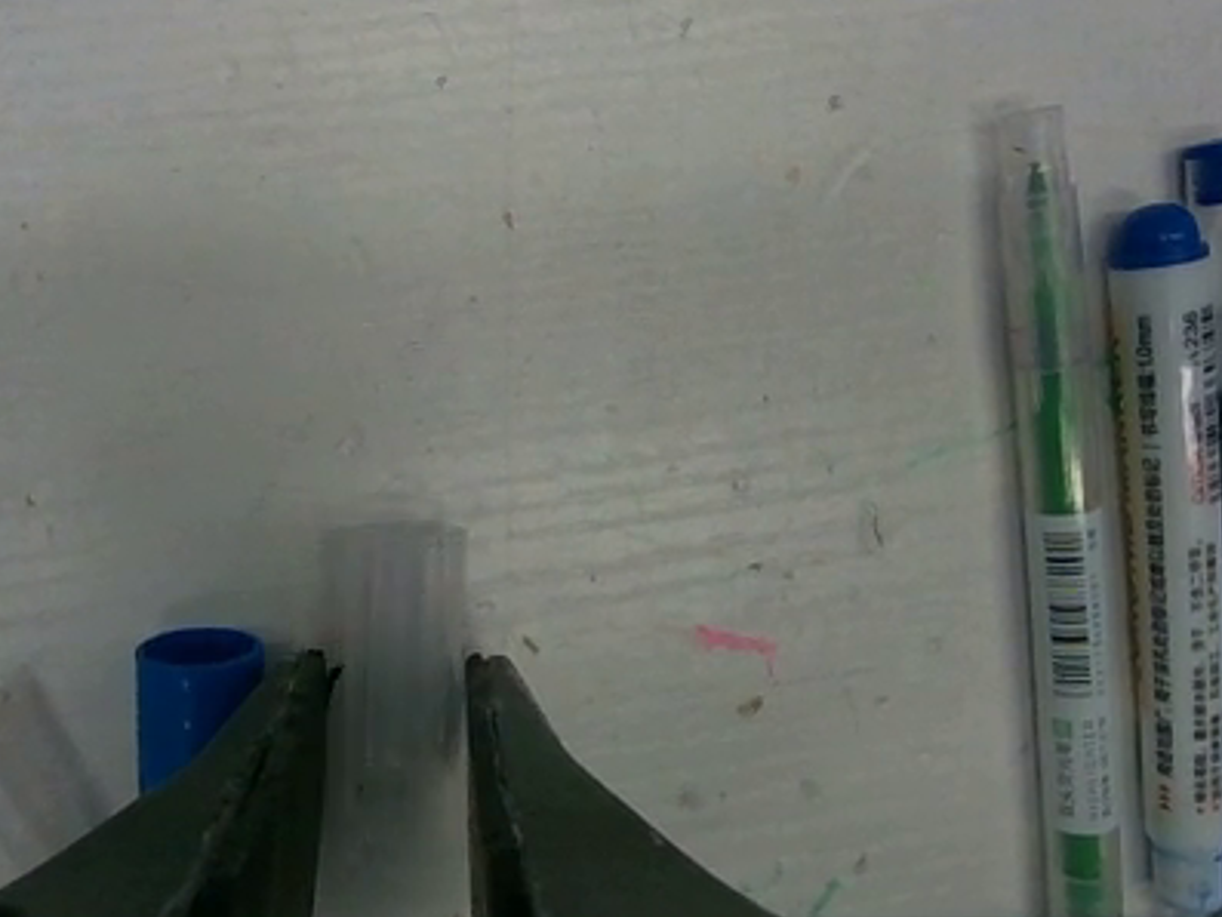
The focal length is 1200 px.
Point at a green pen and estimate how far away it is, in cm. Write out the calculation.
Location: (1048, 303)
Edge pixels: (1025, 519), (1108, 513)
Apparent span = √((1108 − 1025)² + (519 − 513)²) = 83 px
True span ≈ 1.0 cm
Distance from the camera = focal length × true span ÷ apparent span = 1200 × 1.0 ÷ 83 = 14.5 cm
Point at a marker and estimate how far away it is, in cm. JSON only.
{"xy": [1161, 278], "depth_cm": 15.3}
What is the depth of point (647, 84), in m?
0.145
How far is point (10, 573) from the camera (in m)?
0.142
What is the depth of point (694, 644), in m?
0.161
